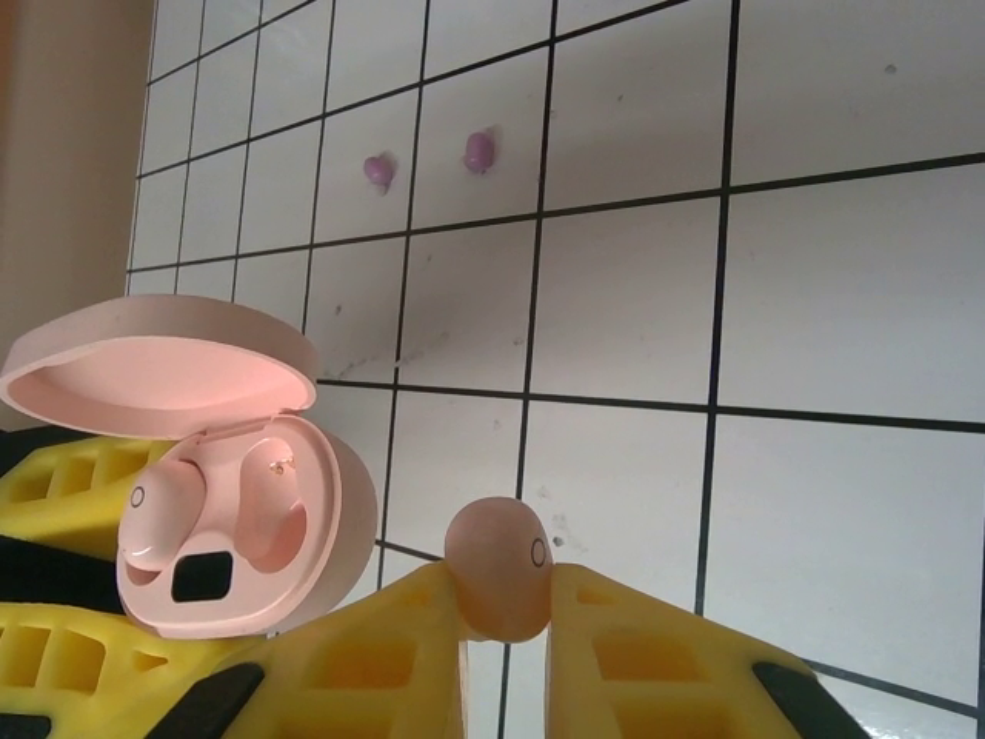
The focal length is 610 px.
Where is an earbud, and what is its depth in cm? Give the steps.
Position in the image: (165, 504)
Opposite edges: (140, 569), (181, 461)
Apparent size = √((181 − 140)² + (569 − 461)²) = 116 px
True size ≈ 2.1 cm
Distance = focal length × true size / apparent size = 610 × 2.1 / 116 = 11.0 cm
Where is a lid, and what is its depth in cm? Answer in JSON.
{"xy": [142, 365], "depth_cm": 11.4}
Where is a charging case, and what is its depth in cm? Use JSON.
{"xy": [203, 373], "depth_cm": 11.9}
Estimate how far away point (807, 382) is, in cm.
25.1
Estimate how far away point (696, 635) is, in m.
0.07
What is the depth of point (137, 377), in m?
0.12
